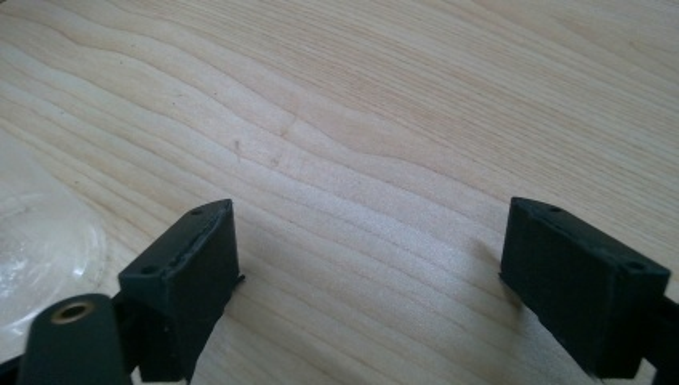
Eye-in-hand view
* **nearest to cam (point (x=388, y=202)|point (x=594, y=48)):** Point (x=388, y=202).
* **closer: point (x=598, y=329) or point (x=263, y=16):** Point (x=598, y=329).
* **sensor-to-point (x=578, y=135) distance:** 0.129 m.
